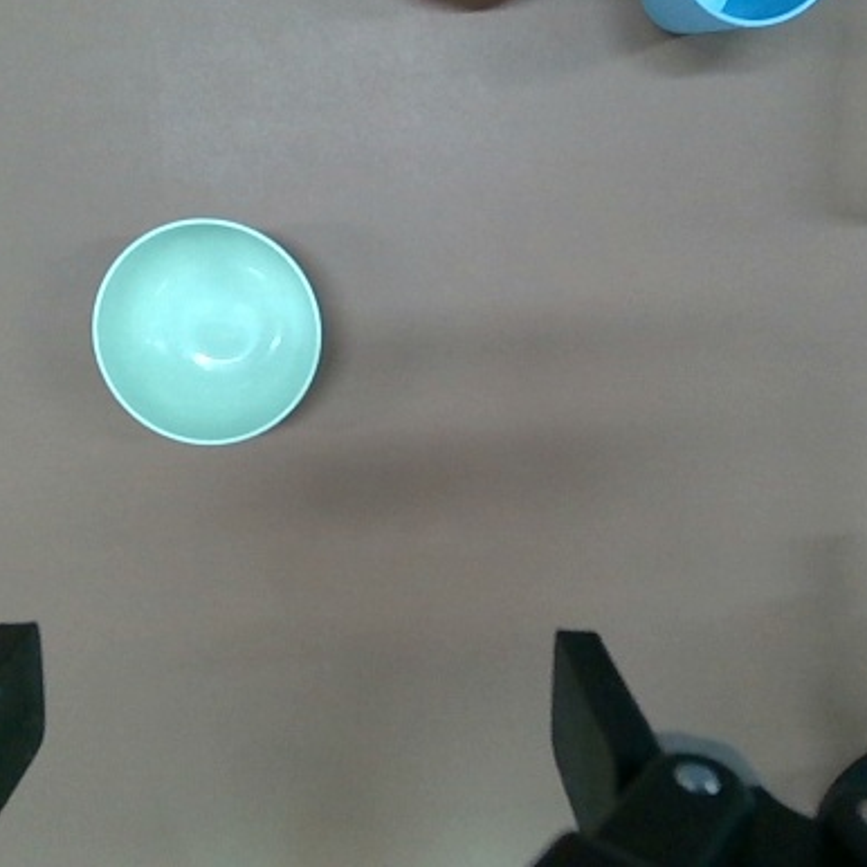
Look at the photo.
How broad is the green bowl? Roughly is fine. Somewhere near 5 inches.
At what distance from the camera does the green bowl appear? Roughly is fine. 22 inches.
